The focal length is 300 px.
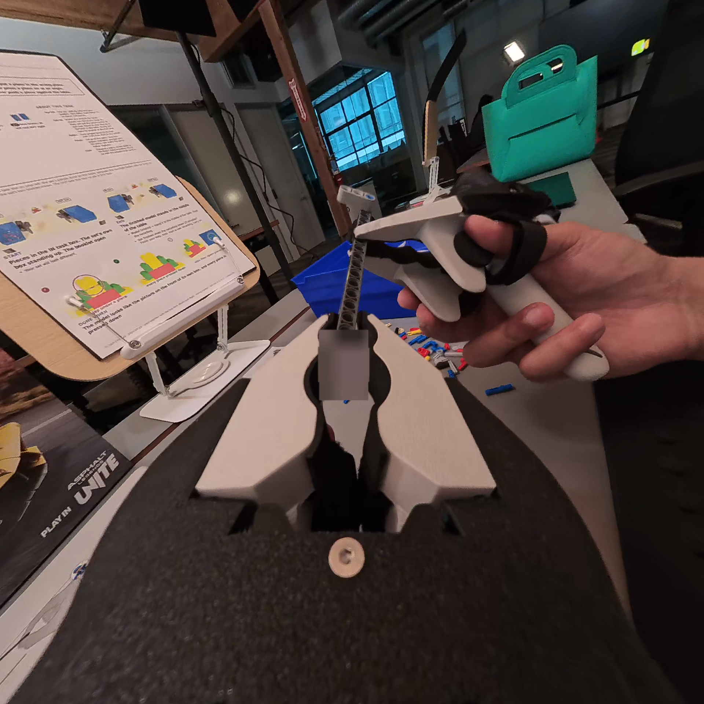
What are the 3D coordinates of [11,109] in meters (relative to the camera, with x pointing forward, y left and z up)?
(0.403, 0.464, 0.331)

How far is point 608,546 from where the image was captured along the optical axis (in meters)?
0.163

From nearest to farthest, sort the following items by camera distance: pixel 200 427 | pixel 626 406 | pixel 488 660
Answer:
pixel 488 660 → pixel 200 427 → pixel 626 406

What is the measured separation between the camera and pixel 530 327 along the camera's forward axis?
17.4 cm

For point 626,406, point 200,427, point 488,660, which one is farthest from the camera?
point 626,406

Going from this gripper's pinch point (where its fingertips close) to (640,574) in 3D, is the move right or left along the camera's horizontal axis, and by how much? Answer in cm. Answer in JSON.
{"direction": "right", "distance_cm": 13.7}

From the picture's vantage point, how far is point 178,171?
12.773ft

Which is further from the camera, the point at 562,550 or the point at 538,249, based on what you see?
the point at 538,249

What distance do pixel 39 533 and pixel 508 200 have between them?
1.690ft

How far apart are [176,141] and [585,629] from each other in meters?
5.243

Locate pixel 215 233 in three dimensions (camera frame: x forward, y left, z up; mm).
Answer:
(523, 241, 210)

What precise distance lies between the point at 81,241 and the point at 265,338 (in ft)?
1.034

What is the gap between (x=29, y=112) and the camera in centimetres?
41.4

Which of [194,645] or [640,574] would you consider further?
[640,574]

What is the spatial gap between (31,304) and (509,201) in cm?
49.6

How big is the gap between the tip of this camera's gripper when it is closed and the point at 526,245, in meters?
0.104

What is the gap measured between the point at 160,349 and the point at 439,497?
2.211 m

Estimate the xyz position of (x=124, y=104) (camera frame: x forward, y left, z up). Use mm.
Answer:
(3283, 2525, 2753)

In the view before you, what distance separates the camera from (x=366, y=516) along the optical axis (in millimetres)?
225

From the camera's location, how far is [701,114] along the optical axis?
76.2 cm

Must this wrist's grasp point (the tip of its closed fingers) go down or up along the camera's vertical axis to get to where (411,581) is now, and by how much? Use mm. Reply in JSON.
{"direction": "down", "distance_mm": 51}

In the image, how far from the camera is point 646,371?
0.221 metres

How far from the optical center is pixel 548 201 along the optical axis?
0.625ft

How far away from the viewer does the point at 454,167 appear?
285.3 cm

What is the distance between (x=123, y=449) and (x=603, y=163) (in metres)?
5.336

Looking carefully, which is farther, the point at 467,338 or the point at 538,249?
the point at 467,338

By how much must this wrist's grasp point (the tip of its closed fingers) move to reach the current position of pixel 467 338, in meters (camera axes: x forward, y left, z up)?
(0.069, -0.087, -0.005)
